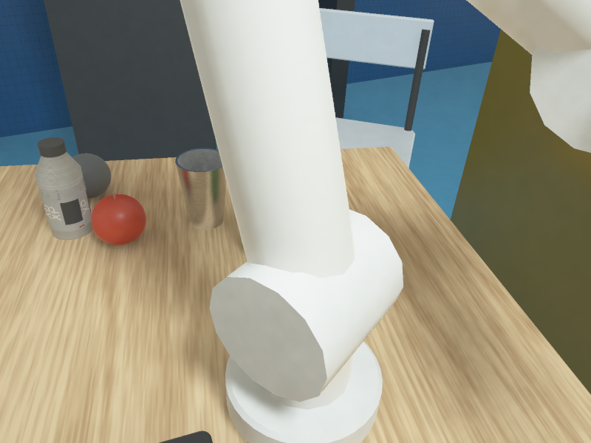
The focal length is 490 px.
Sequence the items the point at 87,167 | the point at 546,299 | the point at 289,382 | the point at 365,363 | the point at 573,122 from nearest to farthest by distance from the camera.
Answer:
the point at 573,122
the point at 289,382
the point at 365,363
the point at 87,167
the point at 546,299

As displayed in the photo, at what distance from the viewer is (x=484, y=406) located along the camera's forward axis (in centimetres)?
46.6

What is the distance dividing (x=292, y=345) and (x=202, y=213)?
359 mm

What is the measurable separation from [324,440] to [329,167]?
223 millimetres

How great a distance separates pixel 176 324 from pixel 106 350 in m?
0.074

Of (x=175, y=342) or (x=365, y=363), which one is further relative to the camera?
(x=175, y=342)

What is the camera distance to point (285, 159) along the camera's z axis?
1.012ft

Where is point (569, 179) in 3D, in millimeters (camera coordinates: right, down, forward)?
(402, -62, 722)

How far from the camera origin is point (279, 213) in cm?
32.3

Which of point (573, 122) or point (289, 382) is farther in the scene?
point (289, 382)

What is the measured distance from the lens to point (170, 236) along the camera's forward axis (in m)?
0.666

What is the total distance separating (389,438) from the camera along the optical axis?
0.435 meters

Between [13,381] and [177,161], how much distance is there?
0.310m

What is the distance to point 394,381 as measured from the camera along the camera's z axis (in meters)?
0.486

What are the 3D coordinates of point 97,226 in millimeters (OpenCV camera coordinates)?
(-247, 6, 613)

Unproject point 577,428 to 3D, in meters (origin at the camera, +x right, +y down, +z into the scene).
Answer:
(0.258, 0.189, 0.451)

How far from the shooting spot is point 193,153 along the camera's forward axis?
2.203ft

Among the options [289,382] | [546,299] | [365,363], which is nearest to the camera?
[289,382]

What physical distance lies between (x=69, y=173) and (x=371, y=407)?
448 millimetres

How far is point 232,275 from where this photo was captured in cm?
35.0

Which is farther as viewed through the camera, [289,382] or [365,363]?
[365,363]

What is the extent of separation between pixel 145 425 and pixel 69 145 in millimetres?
2523

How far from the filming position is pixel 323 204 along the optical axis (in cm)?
32.9
